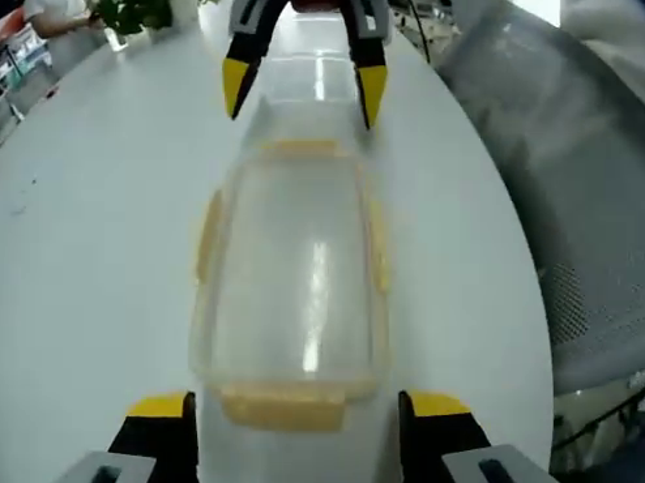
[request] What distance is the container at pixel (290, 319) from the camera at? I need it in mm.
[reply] 156 mm
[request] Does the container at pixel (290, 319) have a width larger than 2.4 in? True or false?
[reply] true
